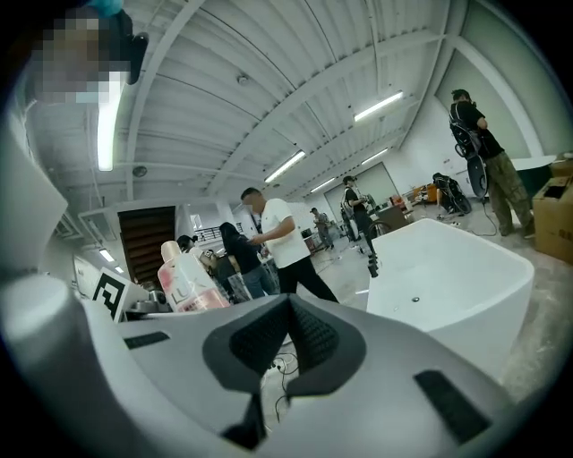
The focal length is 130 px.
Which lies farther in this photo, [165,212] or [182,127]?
[165,212]

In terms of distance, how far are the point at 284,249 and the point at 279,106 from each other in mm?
2130

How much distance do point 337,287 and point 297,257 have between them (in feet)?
4.28

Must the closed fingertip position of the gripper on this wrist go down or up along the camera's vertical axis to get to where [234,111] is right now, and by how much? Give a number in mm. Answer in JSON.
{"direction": "up", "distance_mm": 1762}

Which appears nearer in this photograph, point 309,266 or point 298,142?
point 309,266

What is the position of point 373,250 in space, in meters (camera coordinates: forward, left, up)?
(1.029, -0.725, -0.184)

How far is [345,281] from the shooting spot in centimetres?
211.9

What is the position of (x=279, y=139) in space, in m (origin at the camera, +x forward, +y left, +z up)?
(2.534, 0.180, 1.882)

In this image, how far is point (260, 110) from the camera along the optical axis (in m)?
1.69

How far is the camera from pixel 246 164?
289.5 centimetres

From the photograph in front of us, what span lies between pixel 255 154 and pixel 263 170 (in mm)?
773

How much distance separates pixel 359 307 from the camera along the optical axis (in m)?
1.32

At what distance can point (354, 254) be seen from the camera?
3.28 meters

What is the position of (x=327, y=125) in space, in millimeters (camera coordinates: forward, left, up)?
(2594, -891, 2360)

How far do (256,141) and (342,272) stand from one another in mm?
2950

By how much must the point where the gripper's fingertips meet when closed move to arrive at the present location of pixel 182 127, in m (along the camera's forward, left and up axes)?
(1.222, 1.478, 1.469)

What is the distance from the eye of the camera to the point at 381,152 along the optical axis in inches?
168.22

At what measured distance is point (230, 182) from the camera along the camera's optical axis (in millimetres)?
3279

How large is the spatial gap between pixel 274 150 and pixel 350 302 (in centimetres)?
324.4

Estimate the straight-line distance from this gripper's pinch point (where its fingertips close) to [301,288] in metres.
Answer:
2.84

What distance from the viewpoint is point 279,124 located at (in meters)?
2.14

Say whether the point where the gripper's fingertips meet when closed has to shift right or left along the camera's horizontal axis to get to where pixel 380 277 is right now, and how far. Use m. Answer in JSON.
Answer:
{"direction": "right", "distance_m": 0.584}

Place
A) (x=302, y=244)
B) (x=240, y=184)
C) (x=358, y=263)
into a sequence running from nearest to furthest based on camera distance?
(x=302, y=244)
(x=358, y=263)
(x=240, y=184)

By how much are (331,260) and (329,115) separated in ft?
11.68

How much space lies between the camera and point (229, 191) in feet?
12.00

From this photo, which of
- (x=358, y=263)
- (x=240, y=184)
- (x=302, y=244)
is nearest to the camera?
(x=302, y=244)

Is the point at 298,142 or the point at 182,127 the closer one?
the point at 182,127
